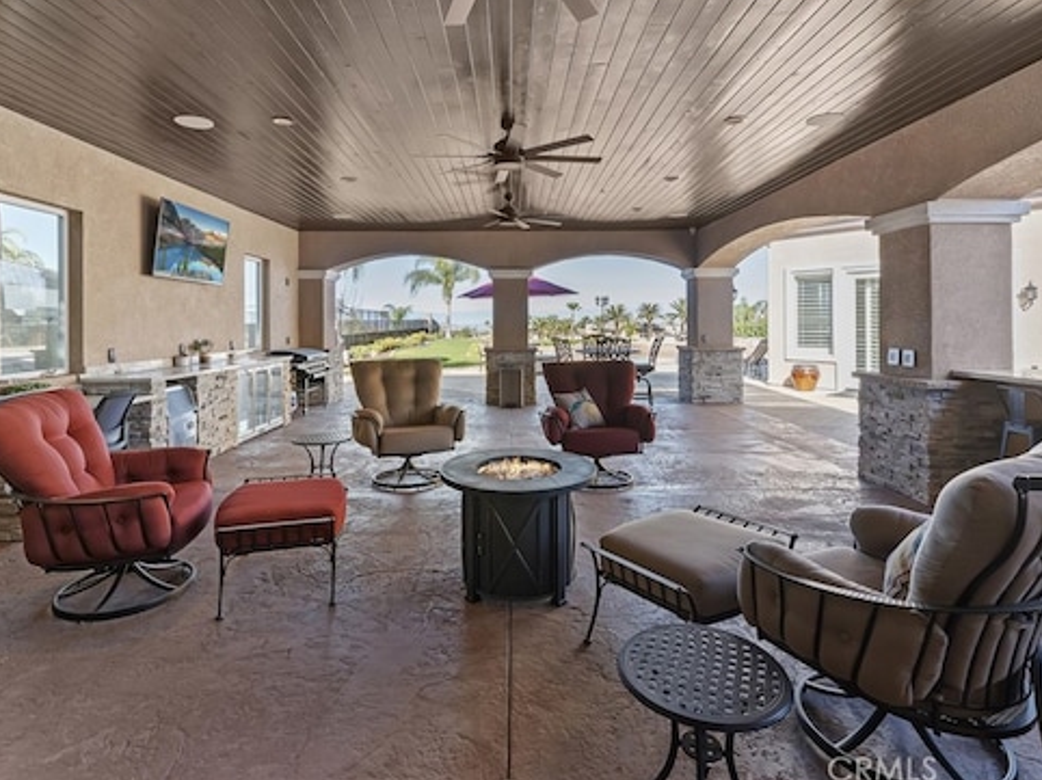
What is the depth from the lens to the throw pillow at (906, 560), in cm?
191.1
